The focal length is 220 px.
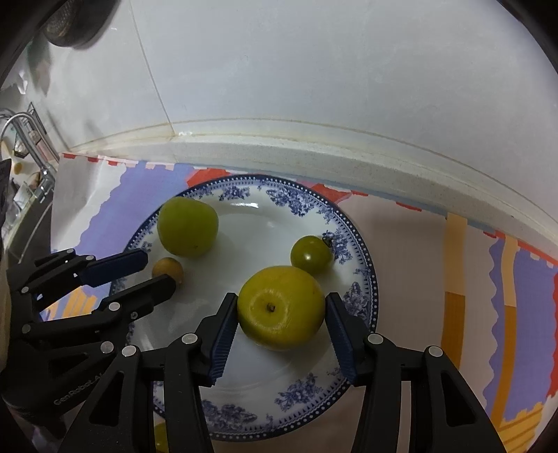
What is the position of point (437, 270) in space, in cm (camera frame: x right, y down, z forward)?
(12.8, 2.6, 14.3)

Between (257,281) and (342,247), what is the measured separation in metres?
0.079

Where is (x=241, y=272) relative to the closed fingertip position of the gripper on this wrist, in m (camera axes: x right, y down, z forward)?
(-0.032, -0.012, 0.031)

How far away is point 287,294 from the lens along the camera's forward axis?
9.2 centimetres

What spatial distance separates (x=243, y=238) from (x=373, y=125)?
14.2 cm

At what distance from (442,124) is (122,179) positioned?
39.5 centimetres

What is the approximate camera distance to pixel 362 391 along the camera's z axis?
0.107 meters

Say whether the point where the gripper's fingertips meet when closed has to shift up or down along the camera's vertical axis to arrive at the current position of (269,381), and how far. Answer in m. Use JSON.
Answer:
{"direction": "down", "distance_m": 0.052}

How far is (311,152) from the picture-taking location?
17.3cm

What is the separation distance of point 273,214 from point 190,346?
13.4 cm

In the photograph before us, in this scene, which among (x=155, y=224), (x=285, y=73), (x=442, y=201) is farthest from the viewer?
(x=155, y=224)

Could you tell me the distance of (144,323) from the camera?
0.138m

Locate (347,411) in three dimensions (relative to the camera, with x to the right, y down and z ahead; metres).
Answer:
(0.042, 0.111, 0.101)

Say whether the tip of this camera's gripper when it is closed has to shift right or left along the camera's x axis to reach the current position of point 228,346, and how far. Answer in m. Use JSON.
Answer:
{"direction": "left", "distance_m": 0.025}

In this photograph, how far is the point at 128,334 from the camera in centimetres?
12.8

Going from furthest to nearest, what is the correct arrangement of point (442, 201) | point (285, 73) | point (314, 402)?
point (442, 201) > point (285, 73) > point (314, 402)

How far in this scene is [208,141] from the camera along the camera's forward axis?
199 mm

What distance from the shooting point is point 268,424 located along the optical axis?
0.093 metres

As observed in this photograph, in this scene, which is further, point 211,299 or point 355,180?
point 355,180

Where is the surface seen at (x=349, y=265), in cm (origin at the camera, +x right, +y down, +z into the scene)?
(4.8, 1.8, 14.6)

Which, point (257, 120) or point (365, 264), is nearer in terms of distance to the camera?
point (365, 264)

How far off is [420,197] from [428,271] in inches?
2.65

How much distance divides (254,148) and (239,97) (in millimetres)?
53

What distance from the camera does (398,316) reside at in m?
0.131

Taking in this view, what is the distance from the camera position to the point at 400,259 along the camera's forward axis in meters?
0.152

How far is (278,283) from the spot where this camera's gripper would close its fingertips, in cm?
3.8
